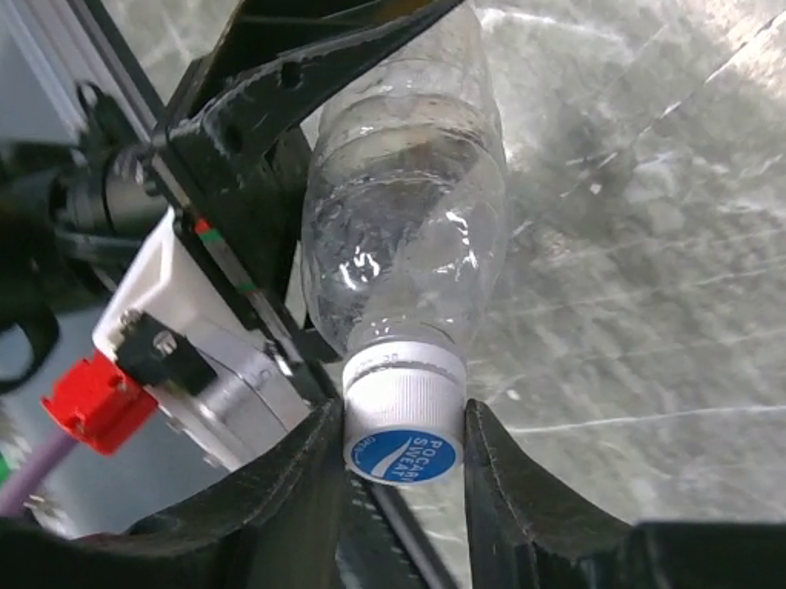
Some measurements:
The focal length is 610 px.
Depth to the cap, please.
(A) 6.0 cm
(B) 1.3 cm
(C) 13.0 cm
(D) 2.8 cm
C
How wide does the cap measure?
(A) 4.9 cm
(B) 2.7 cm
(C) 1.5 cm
B
